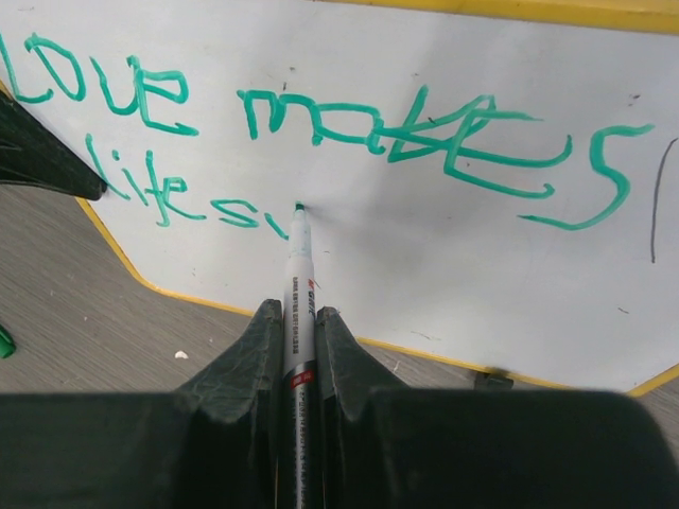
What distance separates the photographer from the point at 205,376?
8.7cm

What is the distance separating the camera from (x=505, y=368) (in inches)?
10.31

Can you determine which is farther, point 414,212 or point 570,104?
point 414,212

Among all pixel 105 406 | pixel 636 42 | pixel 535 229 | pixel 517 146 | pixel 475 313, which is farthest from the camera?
pixel 475 313

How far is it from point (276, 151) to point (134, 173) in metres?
0.076

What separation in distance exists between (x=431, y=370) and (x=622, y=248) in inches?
6.41

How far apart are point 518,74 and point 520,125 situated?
0.017 meters

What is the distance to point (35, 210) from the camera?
334 mm

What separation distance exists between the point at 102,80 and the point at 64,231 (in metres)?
0.219

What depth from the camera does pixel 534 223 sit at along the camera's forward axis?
0.536 feet

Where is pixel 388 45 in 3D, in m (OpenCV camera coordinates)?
(0.013, -0.055, 0.122)

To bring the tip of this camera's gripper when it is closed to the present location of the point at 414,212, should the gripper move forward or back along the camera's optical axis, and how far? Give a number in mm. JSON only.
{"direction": "forward", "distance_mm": 25}

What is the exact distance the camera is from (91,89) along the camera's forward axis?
16.2 centimetres

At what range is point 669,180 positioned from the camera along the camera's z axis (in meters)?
0.135

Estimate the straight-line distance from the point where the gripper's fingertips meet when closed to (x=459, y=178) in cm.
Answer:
6.9

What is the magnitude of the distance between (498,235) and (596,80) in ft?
0.223

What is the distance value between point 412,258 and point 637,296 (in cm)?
8.6

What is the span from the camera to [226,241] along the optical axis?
0.227m

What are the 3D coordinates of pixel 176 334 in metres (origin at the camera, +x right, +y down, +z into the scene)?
(-0.119, 0.058, 0.326)

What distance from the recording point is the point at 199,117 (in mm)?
161

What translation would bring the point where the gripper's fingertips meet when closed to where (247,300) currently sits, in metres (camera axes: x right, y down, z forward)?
(-0.044, 0.008, 0.130)

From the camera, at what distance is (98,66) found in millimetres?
152

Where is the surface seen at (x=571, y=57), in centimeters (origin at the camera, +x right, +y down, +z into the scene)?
(5.5, -4.7, 11.3)

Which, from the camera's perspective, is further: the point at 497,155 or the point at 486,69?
the point at 497,155

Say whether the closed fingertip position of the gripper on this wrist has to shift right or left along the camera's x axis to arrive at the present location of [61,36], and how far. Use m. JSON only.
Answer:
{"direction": "left", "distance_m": 0.079}

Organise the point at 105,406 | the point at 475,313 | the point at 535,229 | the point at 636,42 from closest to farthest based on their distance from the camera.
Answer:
the point at 105,406
the point at 636,42
the point at 535,229
the point at 475,313

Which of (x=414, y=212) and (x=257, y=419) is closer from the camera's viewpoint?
(x=257, y=419)
